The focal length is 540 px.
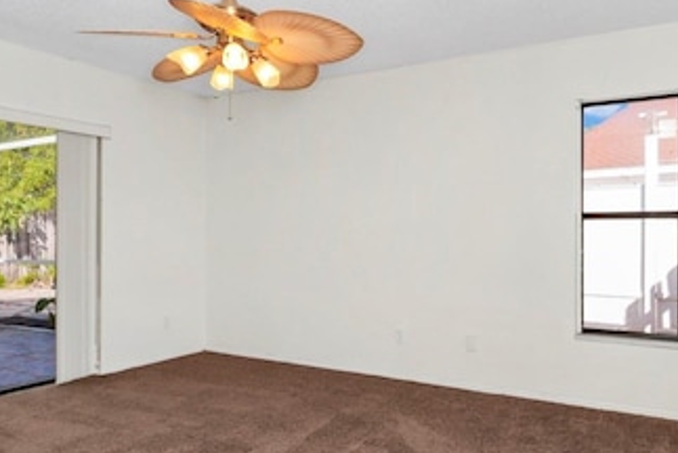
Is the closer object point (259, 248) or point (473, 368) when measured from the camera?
point (473, 368)

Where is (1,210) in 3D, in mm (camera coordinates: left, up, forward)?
(3363, 156, 6089)

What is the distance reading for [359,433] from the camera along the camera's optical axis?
338 cm

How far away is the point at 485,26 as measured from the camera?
11.9 ft

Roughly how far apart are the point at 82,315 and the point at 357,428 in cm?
288

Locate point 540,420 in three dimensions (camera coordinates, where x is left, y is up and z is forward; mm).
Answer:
(-1363, -1297, 3426)

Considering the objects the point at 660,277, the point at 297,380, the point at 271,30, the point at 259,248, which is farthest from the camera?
the point at 259,248

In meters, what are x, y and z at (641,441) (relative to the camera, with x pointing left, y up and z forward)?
(-1.81, -1.29, 2.97)

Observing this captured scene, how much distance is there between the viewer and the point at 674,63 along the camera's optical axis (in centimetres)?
334

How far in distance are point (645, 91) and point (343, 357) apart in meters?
3.31

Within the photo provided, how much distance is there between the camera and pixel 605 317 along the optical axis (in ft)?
12.5

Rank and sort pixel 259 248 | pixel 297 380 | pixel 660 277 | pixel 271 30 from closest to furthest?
pixel 271 30
pixel 660 277
pixel 297 380
pixel 259 248

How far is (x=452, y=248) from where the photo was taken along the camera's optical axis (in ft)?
14.1

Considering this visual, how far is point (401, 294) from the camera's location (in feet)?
15.0

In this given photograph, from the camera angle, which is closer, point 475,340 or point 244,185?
point 475,340

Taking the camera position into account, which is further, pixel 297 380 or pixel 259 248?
pixel 259 248

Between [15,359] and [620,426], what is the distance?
5559 millimetres

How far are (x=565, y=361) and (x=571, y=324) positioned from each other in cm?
29

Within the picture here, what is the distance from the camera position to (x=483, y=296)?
4.14m

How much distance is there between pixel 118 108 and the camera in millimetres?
5208

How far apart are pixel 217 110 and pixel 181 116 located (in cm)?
36

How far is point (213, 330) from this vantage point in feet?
19.4

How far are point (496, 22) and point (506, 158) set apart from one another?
1022 mm
